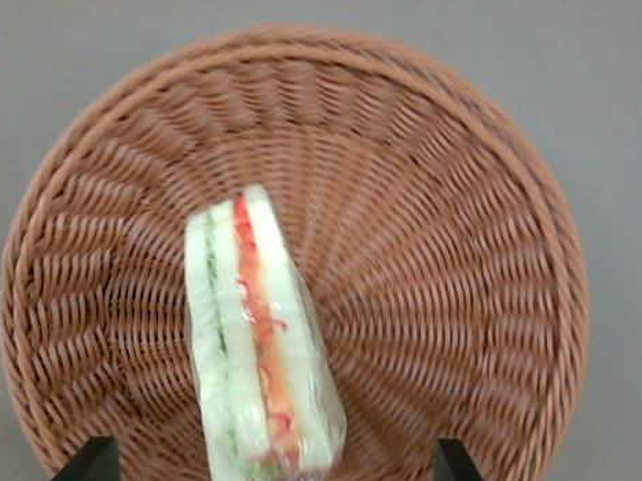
Determine whether point (209, 388) is positioned farther from the camera than point (68, 355).
1. Yes 2. No
-> 2
Tell me the distance between point (628, 127) and point (561, 165).
1. 3.2 centimeters 2. 1.6 centimeters 3. 4.5 centimeters 4. 2.3 centimeters
-> 3
Say the depth of point (561, 165).
1. 17.4 centimeters 2. 56.2 centimeters 3. 9.7 centimeters 4. 31.3 centimeters
-> 4
Point (326, 334) is how far from the camera?
1. 30.3 centimeters 2. 19.9 centimeters
-> 1
Seen from the camera, which is farther off, point (312, 219) or point (224, 309)?
1. point (312, 219) 2. point (224, 309)
-> 1
What's the as-the-crow-flies distance from point (326, 334) to point (224, 309)?
1. 14.4 centimeters 2. 5.3 centimeters 3. 8.7 centimeters
-> 3
Need depth of point (628, 127) from the camera.
1. 31.3 centimeters 2. 49.1 centimeters
-> 1
